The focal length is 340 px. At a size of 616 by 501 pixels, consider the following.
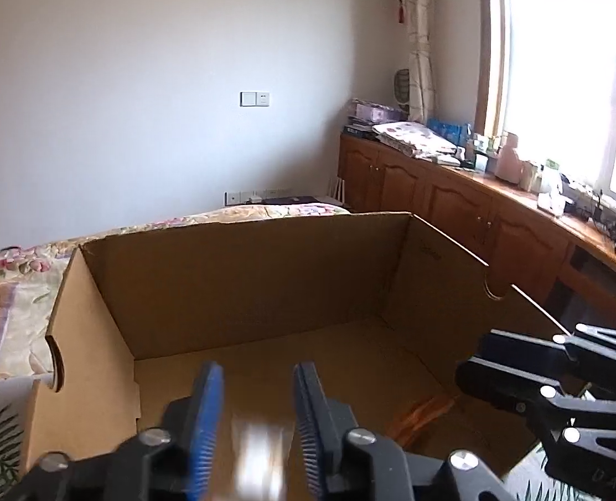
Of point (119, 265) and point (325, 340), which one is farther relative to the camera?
point (325, 340)

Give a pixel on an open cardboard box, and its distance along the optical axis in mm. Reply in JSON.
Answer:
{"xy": [239, 293], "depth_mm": 287}

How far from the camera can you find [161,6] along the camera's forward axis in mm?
1251

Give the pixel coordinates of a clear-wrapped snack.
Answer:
[258,462]

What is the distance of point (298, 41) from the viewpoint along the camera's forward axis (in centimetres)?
165.6

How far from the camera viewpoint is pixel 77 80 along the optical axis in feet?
4.003

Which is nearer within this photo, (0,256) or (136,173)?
(0,256)

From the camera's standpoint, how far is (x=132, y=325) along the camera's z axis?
0.835 feet

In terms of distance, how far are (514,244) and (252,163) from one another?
1.401 meters

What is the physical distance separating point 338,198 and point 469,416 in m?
1.971

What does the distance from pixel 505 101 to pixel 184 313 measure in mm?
1899

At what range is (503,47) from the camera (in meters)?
1.355

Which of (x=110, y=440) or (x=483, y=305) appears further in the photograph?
(x=483, y=305)

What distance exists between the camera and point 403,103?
197.2cm

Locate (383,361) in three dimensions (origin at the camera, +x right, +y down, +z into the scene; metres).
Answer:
(0.076, 0.106, 0.315)

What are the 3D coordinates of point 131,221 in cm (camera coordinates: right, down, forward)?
(-95.3, -17.6, 168.0)

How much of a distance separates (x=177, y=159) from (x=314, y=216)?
1607 mm

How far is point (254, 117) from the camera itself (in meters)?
1.754

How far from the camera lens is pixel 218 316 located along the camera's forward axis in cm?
28.8
